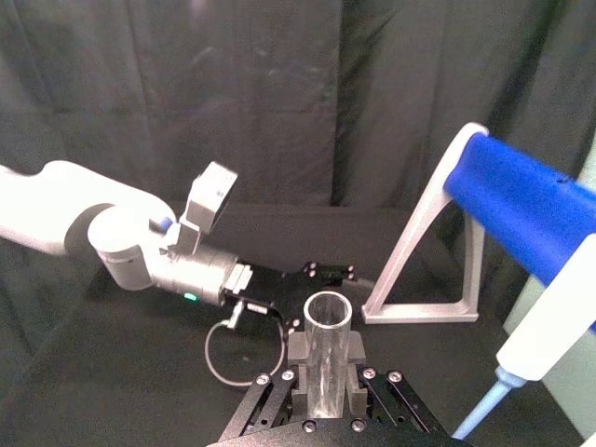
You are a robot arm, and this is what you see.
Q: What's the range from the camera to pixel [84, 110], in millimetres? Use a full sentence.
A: Pixel [84, 110] is at a depth of 739 millimetres.
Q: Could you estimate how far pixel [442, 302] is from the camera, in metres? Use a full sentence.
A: Relative to the camera, pixel [442, 302] sits at a depth of 0.566 metres.
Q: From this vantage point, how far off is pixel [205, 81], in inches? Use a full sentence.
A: The distance from the camera to pixel [205, 81] is 27.5 inches.
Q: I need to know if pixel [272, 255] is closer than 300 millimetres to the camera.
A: No.
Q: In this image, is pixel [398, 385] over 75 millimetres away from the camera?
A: Yes.
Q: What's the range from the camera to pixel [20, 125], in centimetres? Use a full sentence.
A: The camera is separated from pixel [20, 125] by 76.0 centimetres.
